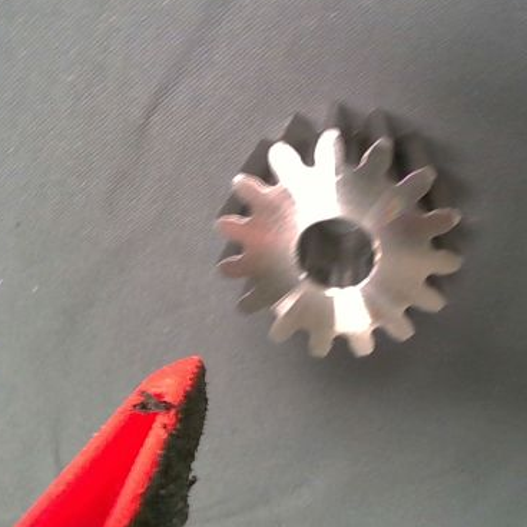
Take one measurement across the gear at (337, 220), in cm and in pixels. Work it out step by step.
Real span ≈ 4.4 cm
Edge pixels: (334, 129), (341, 334)
Span in pixels = sqrt((341 - 334)^2 + (334 - 129)^2) = 205 px
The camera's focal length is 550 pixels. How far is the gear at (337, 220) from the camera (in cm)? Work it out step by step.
Distance from the camera = focal length * real span / span in pixels = 550 * 4.4 / 205 = 11.8 cm
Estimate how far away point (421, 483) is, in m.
0.171
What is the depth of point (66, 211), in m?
0.142
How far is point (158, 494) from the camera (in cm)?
6.8
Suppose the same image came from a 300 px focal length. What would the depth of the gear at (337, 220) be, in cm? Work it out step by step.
Distance from the camera = focal length * real span / span in pixels = 300 * 4.4 / 205 = 6.4 cm
